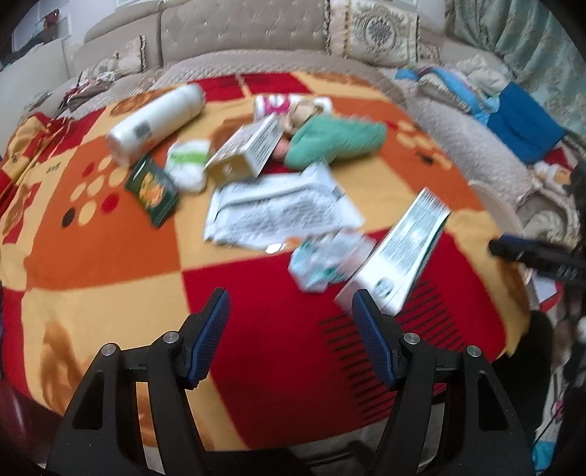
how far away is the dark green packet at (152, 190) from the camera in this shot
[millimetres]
194 millimeters.
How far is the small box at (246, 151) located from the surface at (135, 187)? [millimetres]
134 millimeters.
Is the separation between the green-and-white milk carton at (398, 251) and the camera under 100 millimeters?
No.
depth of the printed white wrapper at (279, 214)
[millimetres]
189 millimeters.
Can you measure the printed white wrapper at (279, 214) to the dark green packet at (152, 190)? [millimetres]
131 millimeters.
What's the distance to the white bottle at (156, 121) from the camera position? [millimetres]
237 millimeters.
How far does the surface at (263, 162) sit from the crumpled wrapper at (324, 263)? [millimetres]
110 millimeters.
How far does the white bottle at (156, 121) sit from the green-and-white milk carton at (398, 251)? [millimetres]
315 millimeters.
